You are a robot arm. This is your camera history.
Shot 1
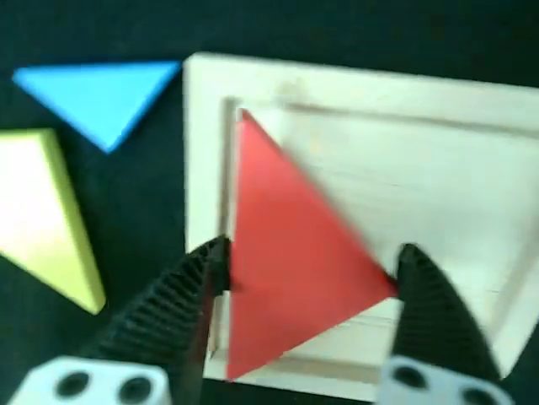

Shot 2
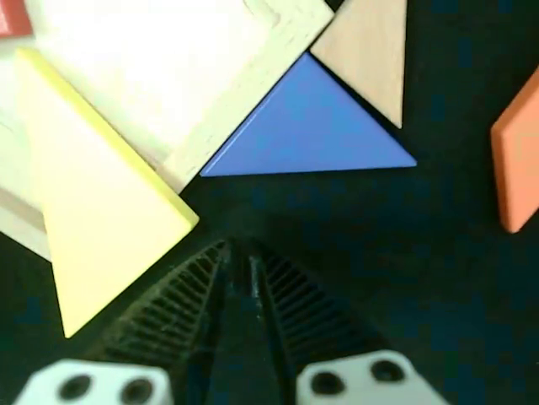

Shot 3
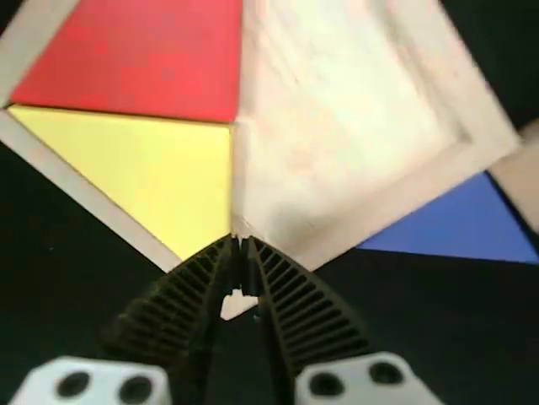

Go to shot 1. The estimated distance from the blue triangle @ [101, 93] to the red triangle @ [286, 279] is 8.2 cm.
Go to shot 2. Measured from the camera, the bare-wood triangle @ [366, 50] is 10.3 cm away.
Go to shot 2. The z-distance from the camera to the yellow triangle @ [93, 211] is 12.8 cm.
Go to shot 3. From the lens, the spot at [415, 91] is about 11.5 cm away.
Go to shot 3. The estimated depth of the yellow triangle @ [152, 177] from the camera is 12.9 cm.
